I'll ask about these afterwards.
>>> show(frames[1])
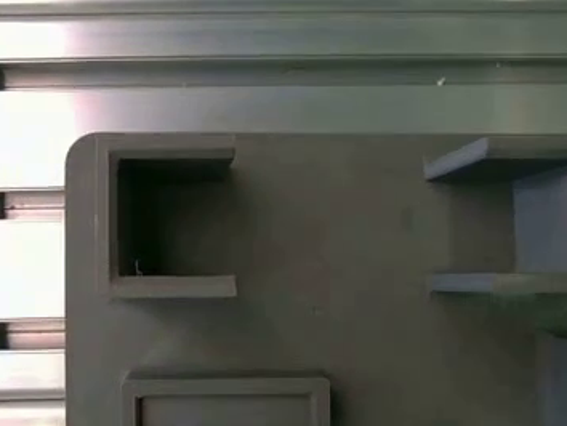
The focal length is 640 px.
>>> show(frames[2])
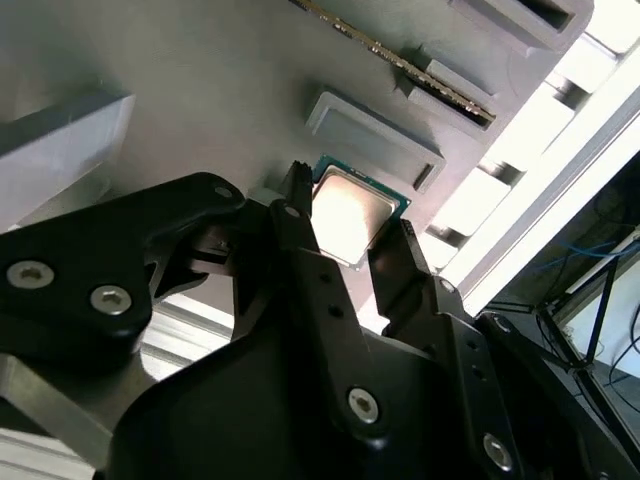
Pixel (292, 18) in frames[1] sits 20 cm from the camera.
